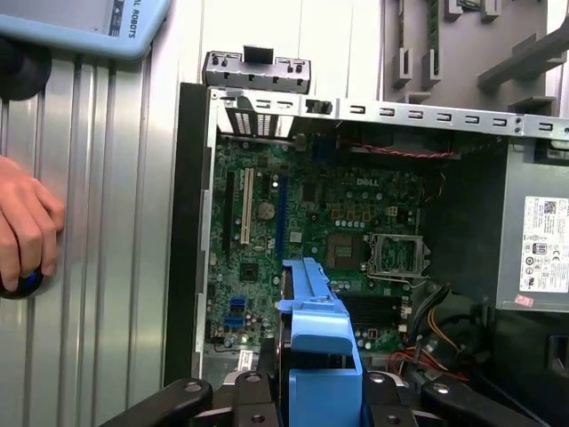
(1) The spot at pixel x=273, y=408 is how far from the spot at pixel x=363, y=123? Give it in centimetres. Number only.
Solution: 21.9
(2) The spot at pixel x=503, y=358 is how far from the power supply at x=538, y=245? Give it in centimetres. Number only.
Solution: 20.0
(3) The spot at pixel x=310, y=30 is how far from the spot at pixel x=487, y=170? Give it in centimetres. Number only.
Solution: 26.4
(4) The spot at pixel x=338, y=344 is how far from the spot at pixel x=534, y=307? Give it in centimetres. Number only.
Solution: 26.4
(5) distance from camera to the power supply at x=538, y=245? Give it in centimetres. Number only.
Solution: 28.4
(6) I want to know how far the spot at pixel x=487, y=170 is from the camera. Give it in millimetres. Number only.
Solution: 305
